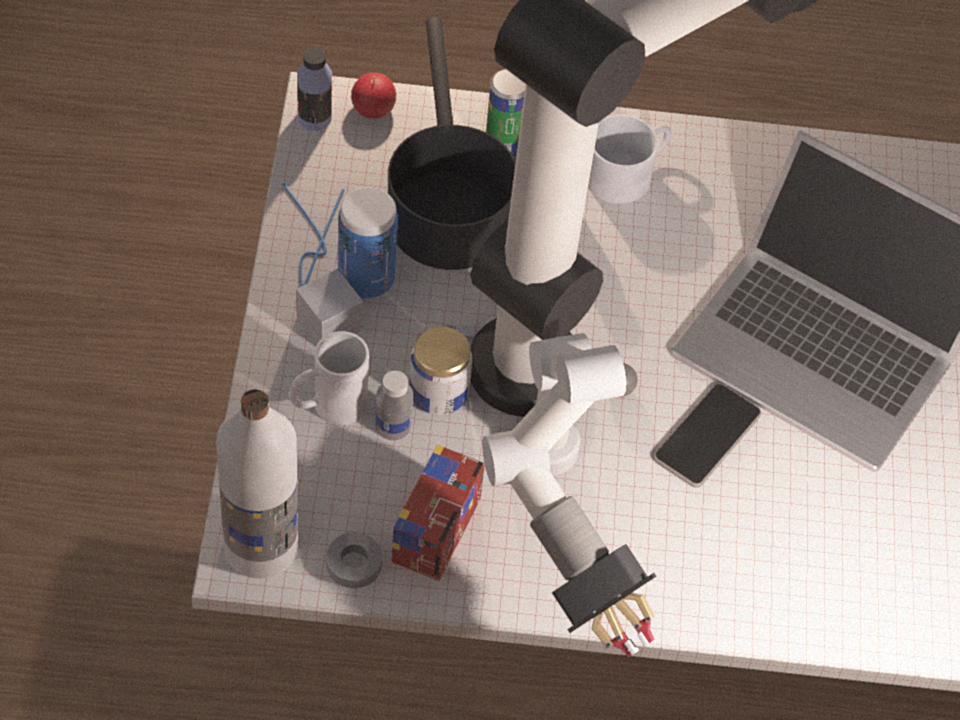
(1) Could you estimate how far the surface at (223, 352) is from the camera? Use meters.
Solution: 3.57 m
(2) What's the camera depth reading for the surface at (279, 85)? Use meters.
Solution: 3.91 m
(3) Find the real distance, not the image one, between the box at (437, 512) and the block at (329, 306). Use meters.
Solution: 0.34 m
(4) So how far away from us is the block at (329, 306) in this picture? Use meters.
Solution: 2.75 m
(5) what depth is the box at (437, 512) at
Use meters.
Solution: 2.56 m
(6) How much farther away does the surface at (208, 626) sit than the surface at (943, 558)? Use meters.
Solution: 0.63 m
